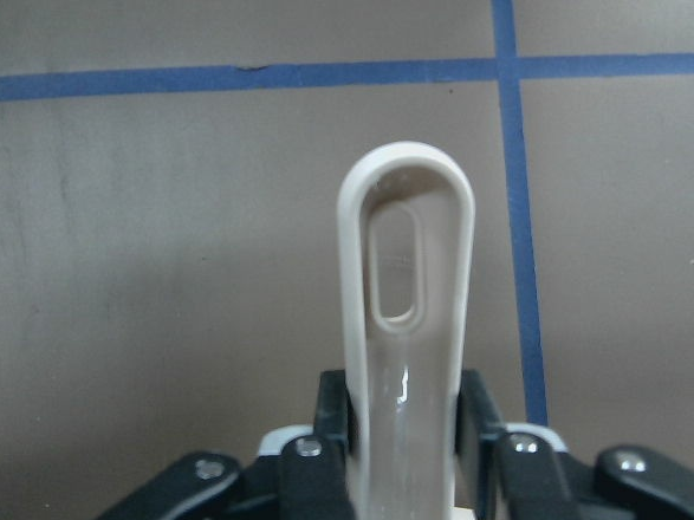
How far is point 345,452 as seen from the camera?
12.3 cm

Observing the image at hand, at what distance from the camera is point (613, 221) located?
24.5 centimetres

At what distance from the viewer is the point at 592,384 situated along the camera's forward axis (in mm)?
243

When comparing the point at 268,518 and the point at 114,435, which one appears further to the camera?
the point at 114,435

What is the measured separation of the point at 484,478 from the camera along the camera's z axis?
120 mm

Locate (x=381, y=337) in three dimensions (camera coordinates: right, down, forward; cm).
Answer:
(0.9, 2.1, 15.1)

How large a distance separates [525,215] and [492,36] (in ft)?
0.264

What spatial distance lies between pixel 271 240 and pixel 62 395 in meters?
0.103

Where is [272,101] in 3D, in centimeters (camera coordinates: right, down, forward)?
(-3.1, -6.6, 23.2)

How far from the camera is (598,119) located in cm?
24.6

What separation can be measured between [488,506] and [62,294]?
18.2 centimetres

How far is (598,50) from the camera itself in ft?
0.808

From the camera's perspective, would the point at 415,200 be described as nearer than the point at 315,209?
Yes

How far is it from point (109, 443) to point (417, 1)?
0.225 metres

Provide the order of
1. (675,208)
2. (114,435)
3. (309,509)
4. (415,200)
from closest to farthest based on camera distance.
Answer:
(309,509) → (415,200) → (114,435) → (675,208)

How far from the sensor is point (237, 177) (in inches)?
9.07

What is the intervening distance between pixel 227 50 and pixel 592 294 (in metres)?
0.190

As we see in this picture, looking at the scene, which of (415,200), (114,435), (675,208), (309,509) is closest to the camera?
(309,509)

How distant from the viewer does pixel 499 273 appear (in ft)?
0.788

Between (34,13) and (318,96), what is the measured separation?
11.7 cm

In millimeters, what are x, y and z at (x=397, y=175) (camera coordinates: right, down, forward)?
(12, -20, 131)

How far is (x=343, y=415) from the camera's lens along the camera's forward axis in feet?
0.419

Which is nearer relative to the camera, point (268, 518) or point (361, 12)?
point (268, 518)
